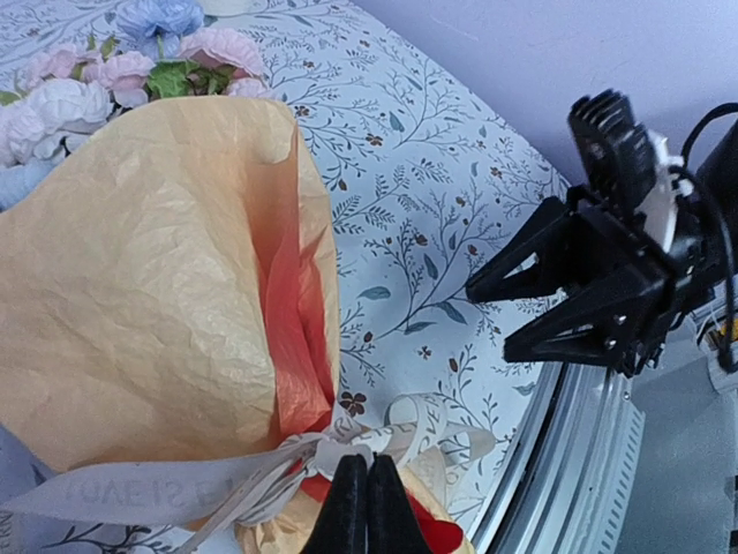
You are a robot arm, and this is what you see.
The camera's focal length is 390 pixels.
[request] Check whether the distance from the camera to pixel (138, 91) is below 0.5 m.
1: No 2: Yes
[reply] 2
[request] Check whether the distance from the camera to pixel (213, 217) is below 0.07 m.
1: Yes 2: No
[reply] 2
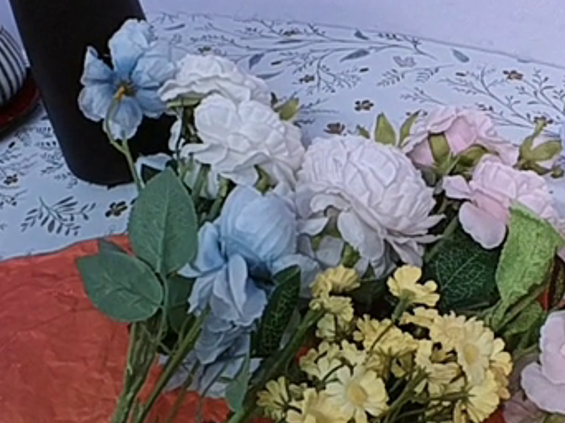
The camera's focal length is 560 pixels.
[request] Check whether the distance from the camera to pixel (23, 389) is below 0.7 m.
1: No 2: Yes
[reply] 2
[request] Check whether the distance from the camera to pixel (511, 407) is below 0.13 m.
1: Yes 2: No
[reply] 2
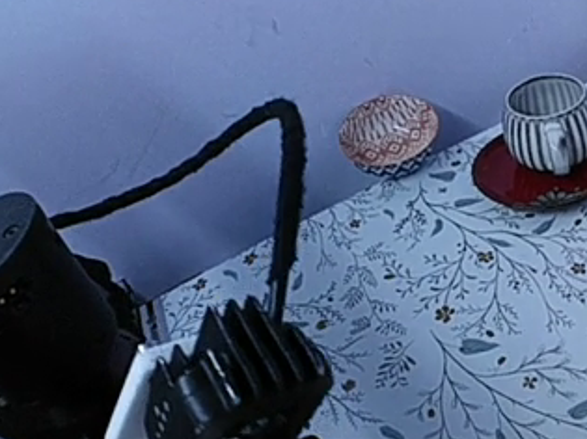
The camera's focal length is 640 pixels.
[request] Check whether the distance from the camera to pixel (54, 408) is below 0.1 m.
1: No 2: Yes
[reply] 1
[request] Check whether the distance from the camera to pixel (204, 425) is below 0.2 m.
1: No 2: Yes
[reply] 2
